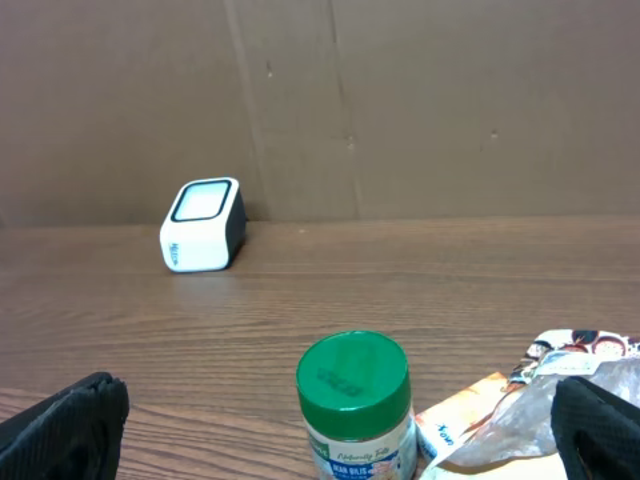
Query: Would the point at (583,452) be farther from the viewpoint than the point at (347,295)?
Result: No
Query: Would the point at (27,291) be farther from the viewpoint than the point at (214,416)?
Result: Yes
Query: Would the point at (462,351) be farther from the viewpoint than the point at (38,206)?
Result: No
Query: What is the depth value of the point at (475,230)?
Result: Approx. 57cm
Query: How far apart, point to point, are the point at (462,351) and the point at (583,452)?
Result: Approx. 30cm
